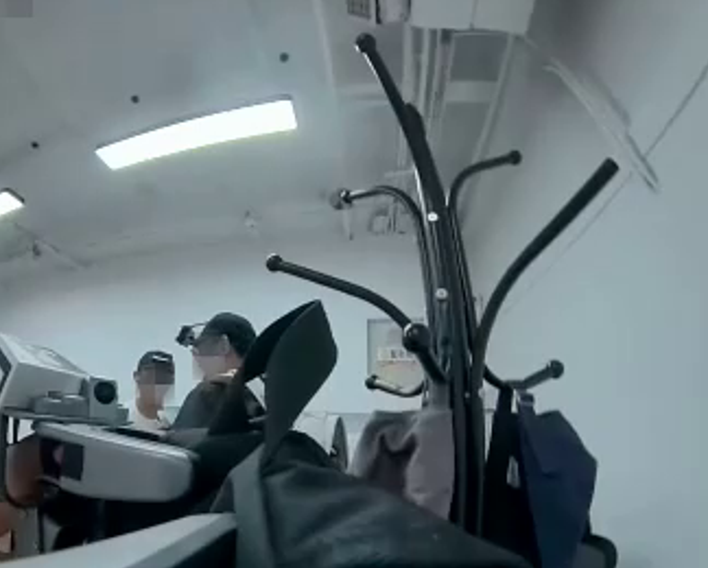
[request] depth from camera for the point at (77, 309)
(in m)
[reply] 2.74 metres.
[request] What's the range from the camera to the point at (363, 256)? (in m)
[reply] 2.98 metres.
[request] For this image, determine the depth of the point at (101, 285). (in m)
[reply] 2.86 metres.
[request] camera distance: the point at (337, 250) less than the point at (486, 293)? Answer yes or no.
[reply] No.
[request] Kindly provide the distance between the point at (337, 250) and the point at (101, 285). (in m)
[reply] 2.49 metres.
[request] depth from camera for the point at (361, 73)
(in m)
[reply] 1.94 metres.
[request] What is the depth value of the point at (114, 234)? (in m)
[reply] 2.79 metres.
